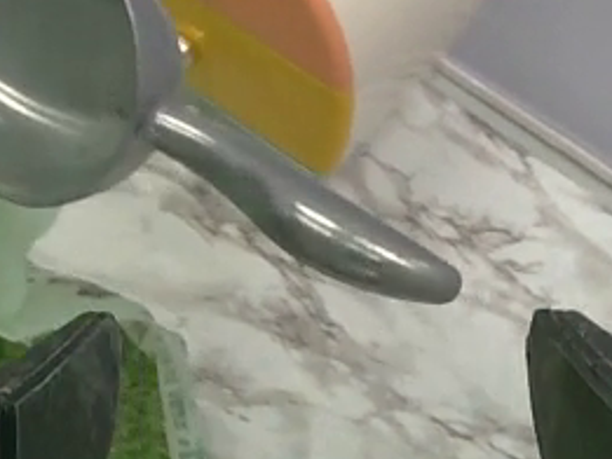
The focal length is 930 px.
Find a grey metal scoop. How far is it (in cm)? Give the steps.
Position in the image: (43, 73)
Edge pixels: (18, 203), (173, 30)
Size in pixels = √((173 − 18)² + (203 − 30)²) = 232 px
True size ≈ 6.7 cm
Depth = focal length × true size / size in pixels = 930 × 6.7 / 232 = 26.9 cm
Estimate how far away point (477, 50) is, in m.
0.760
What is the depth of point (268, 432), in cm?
59.0
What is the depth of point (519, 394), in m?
0.628
